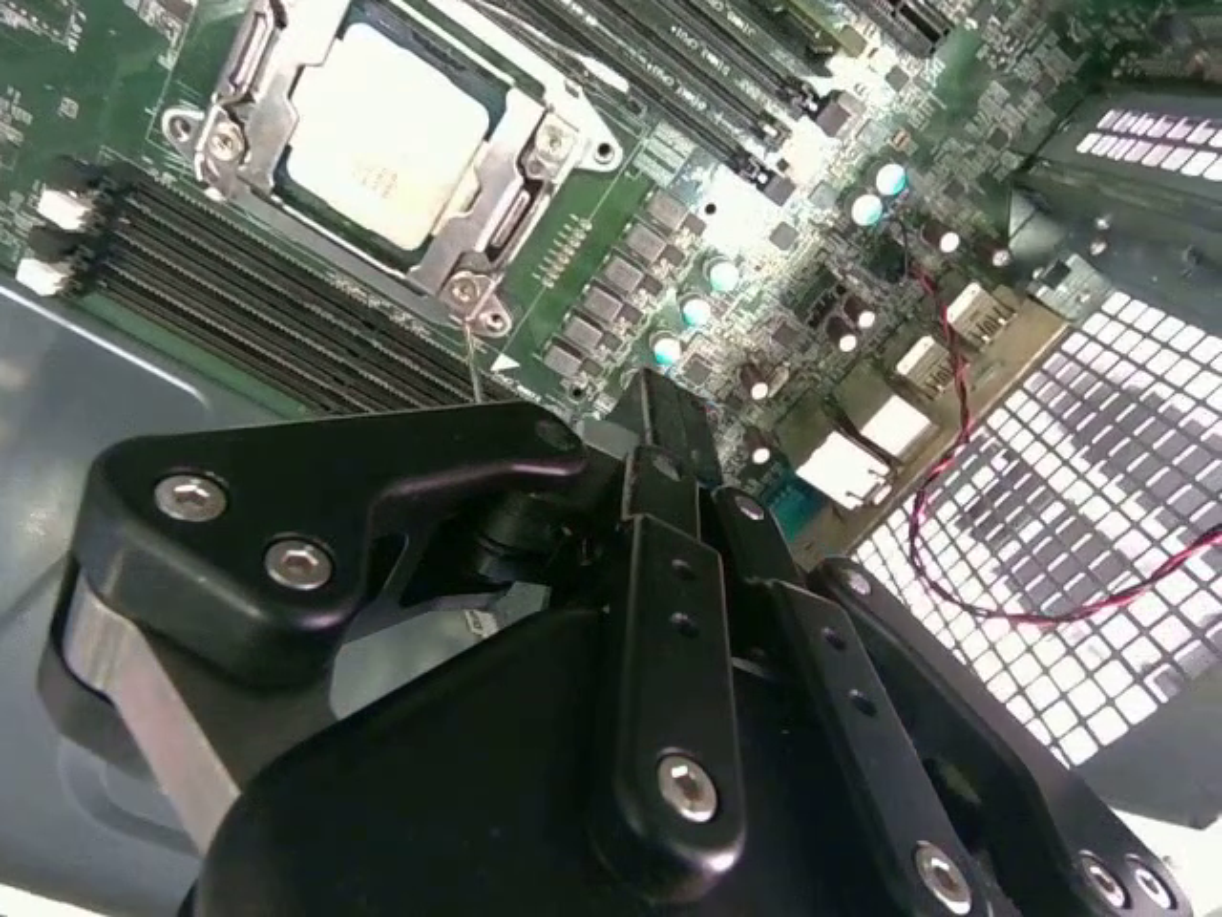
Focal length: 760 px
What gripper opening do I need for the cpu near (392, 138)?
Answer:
The cpu near (392, 138) is approximately 4.4cm in width.
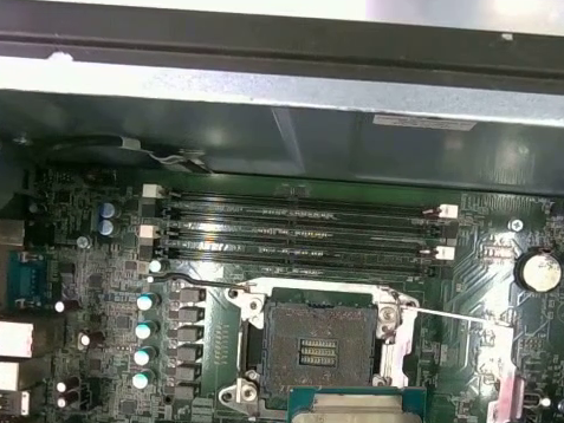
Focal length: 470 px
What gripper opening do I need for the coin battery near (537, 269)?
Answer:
The coin battery near (537, 269) is approximately 2.4cm in width.
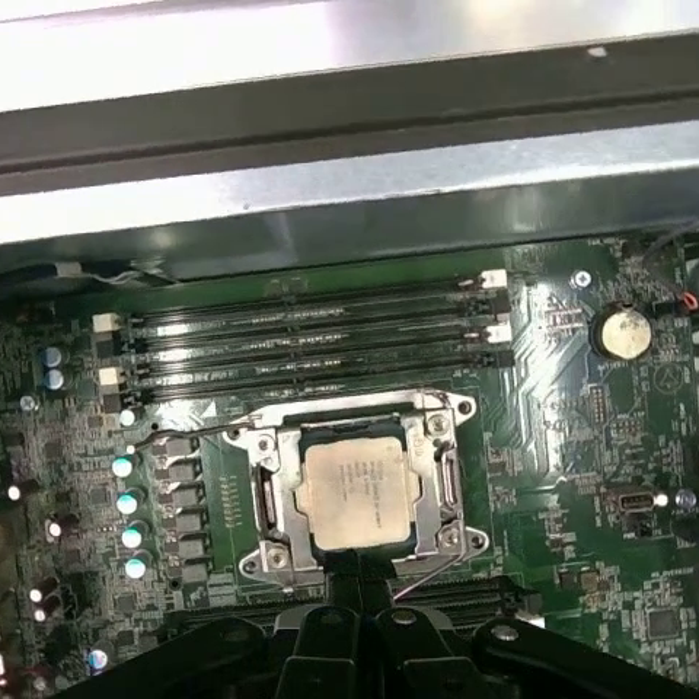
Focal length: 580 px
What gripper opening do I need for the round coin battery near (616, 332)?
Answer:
The round coin battery near (616, 332) is approximately 2.4cm in width.
